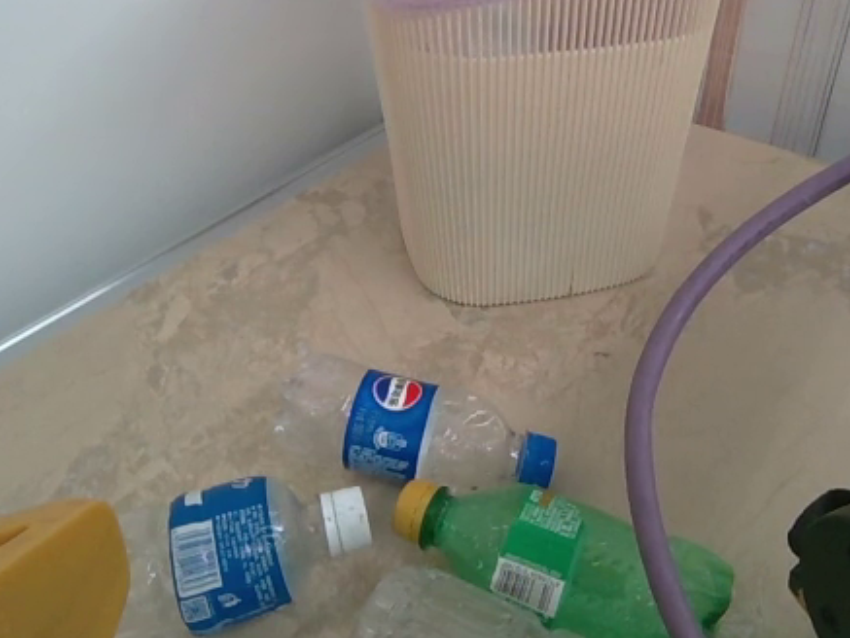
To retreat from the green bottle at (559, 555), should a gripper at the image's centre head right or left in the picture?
left
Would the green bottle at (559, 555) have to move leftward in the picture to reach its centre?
yes
